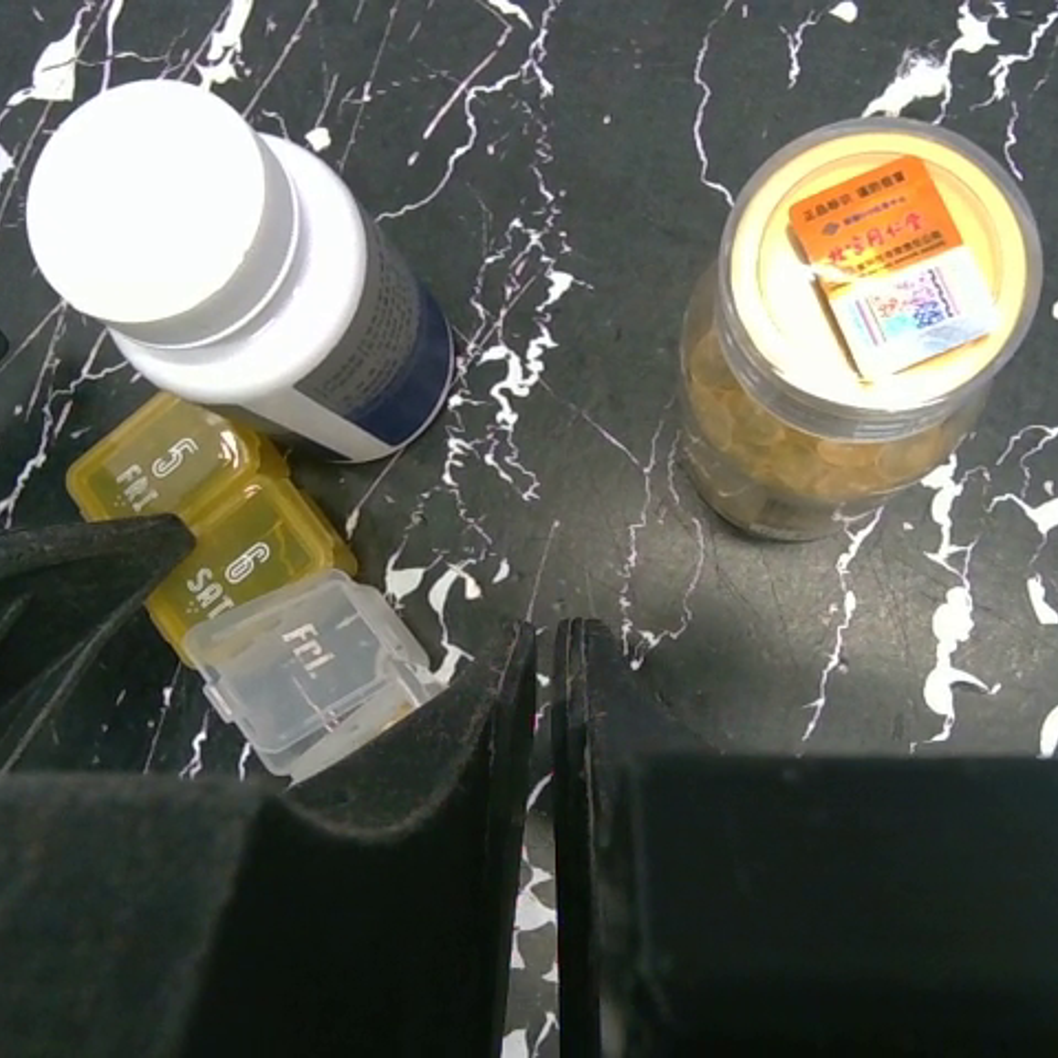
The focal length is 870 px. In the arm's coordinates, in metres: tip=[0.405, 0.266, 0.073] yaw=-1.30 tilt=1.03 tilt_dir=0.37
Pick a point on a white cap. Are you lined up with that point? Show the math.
White cap: pixel (162, 208)
Spot straight below the gripper: (589, 641)
Offset right in the image ≈ -0.051 m
Offset up in the image ≈ 0.063 m
Image right, in the arm's axes = (cos(yaw), sin(yaw)) = (cos(-1.30), sin(-1.30)) = (0.267, -0.964)
Image up, in the arm's axes = (-sin(yaw), cos(yaw)) = (0.964, 0.267)
Move = offset right * image right + offset up * image up = -0.051 * (0.267, -0.964) + 0.063 * (0.964, 0.267) = (0.047, 0.066) m
Target = tip + move = (0.405, 0.266) + (0.047, 0.066) = (0.452, 0.332) m
Length of the move = sqrt(0.047^2 + 0.066^2) = 0.081 m
Lined up (within 0.02 m)? 0.081 >= 0.02, so no
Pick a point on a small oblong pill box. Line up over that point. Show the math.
Small oblong pill box: pixel (177, 452)
Spot straight below the gripper: (589, 641)
Offset right in the image ≈ -0.088 m
Offset up in the image ≈ 0.041 m
Image right, in the arm's axes = (cos(yaw), sin(yaw)) = (cos(-1.30), sin(-1.30)) = (0.267, -0.964)
Image up, in the arm's axes = (-sin(yaw), cos(yaw)) = (0.964, 0.267)
Move = offset right * image right + offset up * image up = -0.088 * (0.267, -0.964) + 0.041 * (0.964, 0.267) = (0.016, 0.096) m
Target = tip + move = (0.405, 0.266) + (0.016, 0.096) = (0.421, 0.362) m
Length of the move = sqrt(0.016^2 + 0.096^2) = 0.097 m
Lined up already (within 0.02 m)? 0.097 >= 0.02, so no
